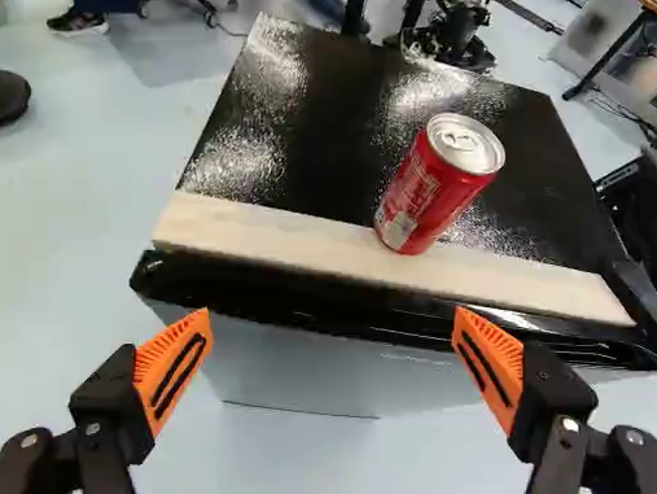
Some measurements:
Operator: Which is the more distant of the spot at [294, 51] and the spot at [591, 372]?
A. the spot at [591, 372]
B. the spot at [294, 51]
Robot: B. the spot at [294, 51]
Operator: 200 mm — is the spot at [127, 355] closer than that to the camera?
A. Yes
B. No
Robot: A. Yes
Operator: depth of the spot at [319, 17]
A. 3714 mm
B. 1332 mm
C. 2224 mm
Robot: C. 2224 mm
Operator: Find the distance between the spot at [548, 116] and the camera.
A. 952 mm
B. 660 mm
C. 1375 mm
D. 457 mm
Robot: D. 457 mm
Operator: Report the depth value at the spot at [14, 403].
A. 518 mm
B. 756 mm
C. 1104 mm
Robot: B. 756 mm
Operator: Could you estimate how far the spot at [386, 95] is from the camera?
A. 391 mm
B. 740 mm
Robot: A. 391 mm
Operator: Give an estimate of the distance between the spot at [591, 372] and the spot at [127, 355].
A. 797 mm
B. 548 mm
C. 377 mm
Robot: C. 377 mm
